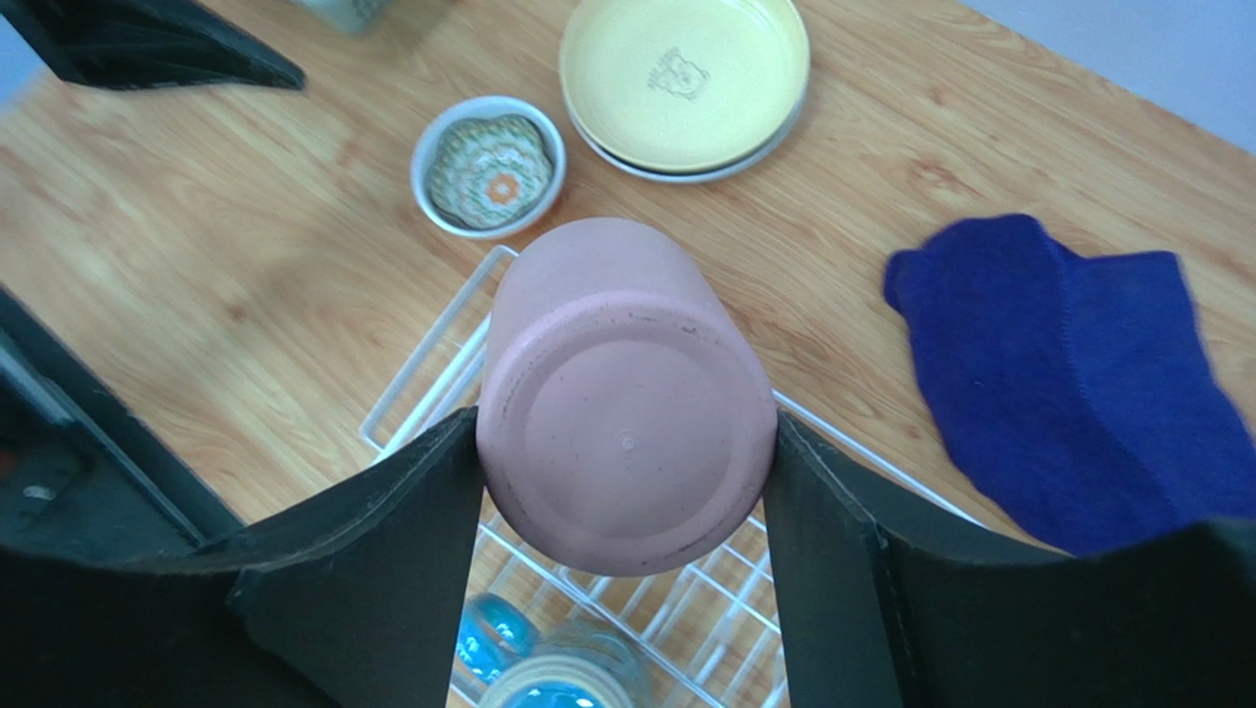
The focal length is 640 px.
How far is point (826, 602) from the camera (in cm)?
9.4
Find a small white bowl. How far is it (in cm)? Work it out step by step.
Pixel: (490, 106)
Opposite edges: (412, 168), (565, 168)
Size in pixels = 565 - 412 = 153 px
Actual size ≈ 11.8 cm
Distance from the camera = focal length * actual size / size in pixels = 640 * 11.8 / 153 = 49.4 cm
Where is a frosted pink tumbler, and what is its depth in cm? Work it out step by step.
Pixel: (625, 428)
Opposite edges: (485, 380), (776, 418)
Size in pixels = sqrt((776 - 485)^2 + (418 - 380)^2) = 293 px
Actual size ≈ 5.7 cm
Distance from the camera = focal length * actual size / size in pixels = 640 * 5.7 / 293 = 12.5 cm
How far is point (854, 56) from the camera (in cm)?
53.5
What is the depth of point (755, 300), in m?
0.495
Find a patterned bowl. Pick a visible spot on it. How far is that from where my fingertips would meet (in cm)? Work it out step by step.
Where the fingertips would meet: pixel (617, 425), depth ≈ 14.9 cm
Patterned bowl: pixel (490, 154), depth ≈ 52.0 cm
Ahead = object depth - fingertip depth = 52.0 - 14.9 = 37.1 cm
Right of the fingertips ≈ -10.6 cm
Down from the fingertips ≈ -17.8 cm
Distance = sqrt(ahead^2 + right^2 + down^2) = sqrt(37.1^2 + (-10.6)^2 + (-17.8)^2) = 42.5 cm
